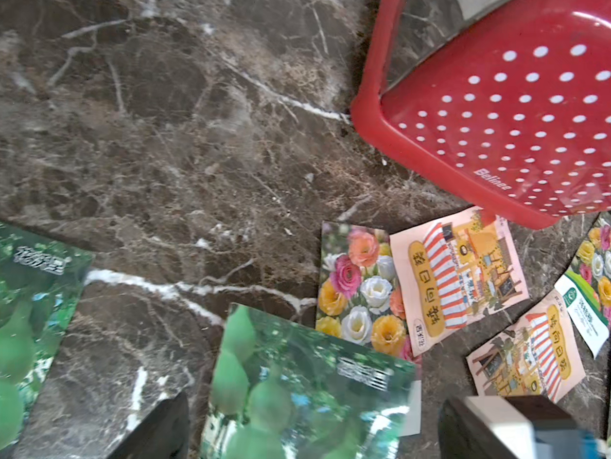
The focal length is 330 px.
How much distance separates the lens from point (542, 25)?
6.75 inches

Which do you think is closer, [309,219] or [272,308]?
[272,308]

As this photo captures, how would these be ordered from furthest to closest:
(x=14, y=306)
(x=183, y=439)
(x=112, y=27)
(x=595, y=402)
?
(x=595, y=402) > (x=112, y=27) > (x=14, y=306) > (x=183, y=439)

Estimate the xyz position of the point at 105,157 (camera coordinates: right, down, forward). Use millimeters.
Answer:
(-140, -47, 231)

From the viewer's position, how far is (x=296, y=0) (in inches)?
11.91

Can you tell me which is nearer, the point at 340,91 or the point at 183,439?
the point at 183,439

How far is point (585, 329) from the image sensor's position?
1.362 ft

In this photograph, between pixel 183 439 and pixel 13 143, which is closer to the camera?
pixel 183 439

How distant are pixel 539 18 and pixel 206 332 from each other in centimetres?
27.2

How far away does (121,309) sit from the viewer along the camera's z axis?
0.224 meters

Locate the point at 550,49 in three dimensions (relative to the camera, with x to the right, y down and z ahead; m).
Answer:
(0.135, -0.092, 0.178)

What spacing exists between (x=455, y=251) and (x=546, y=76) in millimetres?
185

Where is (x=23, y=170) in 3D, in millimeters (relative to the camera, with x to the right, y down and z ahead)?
(-181, -36, 213)

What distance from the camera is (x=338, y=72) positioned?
312 mm

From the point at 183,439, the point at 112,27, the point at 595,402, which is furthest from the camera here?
the point at 595,402

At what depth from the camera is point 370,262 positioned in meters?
0.304

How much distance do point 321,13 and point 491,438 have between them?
336mm

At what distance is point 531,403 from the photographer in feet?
0.576

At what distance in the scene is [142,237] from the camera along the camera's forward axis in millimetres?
235

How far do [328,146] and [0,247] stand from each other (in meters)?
0.244

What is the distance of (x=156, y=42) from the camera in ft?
0.825

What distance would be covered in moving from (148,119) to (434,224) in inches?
10.85

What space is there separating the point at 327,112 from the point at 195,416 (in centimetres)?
25.6
